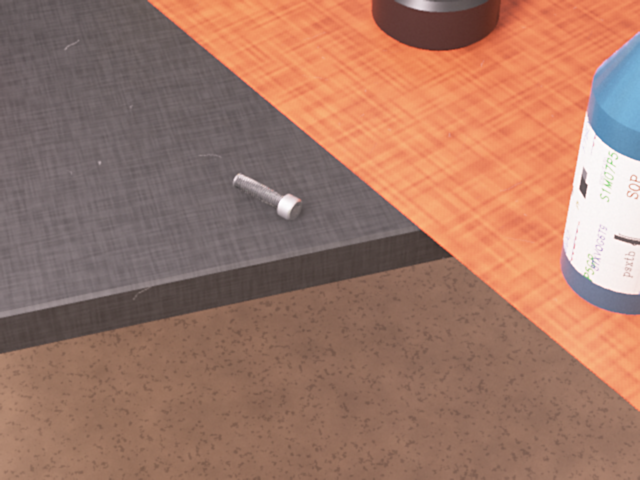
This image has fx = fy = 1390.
how far away is the bolt near (x=270, y=197) from the camera in this shot

Around 0.72 meters.

What's the camera's distance to the surface at (x=41, y=456)?

Around 1.56 meters.

distance from camera to the surface at (x=549, y=348)?

Around 1.68 meters.

Next, the distance between the surface at (x=358, y=16) and the bolt near (x=270, y=197).

Around 0.18 meters.

What is the depth value of the surface at (x=358, y=16)?

Around 0.85 meters.

For this image, is the camera closer to the surface at (x=479, y=253) or not, when compared with the surface at (x=51, y=425)?

Yes.

How far from the camera would you say the surface at (x=569, y=272) is?

Around 0.68 meters.

